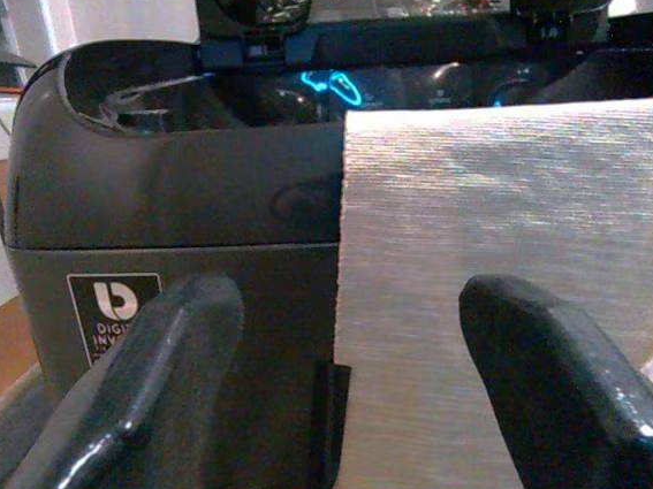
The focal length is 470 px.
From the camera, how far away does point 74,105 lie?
22.4cm

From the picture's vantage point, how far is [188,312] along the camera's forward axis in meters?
0.075

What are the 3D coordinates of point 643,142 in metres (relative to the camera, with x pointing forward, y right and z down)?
(0.195, 0.131, -0.043)

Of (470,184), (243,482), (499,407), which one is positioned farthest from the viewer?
(243,482)

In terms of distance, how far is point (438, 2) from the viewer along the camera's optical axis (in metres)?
0.513

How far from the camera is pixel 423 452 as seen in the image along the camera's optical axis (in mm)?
237

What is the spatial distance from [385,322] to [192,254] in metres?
0.092

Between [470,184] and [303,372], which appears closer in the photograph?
[470,184]

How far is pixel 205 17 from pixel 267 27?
66 mm

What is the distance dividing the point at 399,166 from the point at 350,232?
0.111ft

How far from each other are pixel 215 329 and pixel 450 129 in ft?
0.469

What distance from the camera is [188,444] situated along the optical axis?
71 millimetres

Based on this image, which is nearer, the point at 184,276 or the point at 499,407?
the point at 499,407

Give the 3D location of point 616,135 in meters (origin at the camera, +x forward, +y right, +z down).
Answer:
(0.194, 0.120, -0.045)

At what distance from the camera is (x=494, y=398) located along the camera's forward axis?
9.3cm

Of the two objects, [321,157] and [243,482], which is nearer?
[321,157]

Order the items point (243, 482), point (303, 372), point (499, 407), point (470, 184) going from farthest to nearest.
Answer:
1. point (243, 482)
2. point (303, 372)
3. point (470, 184)
4. point (499, 407)

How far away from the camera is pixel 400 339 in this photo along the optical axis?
0.215 metres

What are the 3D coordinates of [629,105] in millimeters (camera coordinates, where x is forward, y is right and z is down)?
(195, 126, -58)

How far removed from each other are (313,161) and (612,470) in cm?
15.8

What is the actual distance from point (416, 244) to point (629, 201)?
92mm

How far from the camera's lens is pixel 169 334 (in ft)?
0.227

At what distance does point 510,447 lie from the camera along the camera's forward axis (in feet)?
0.282
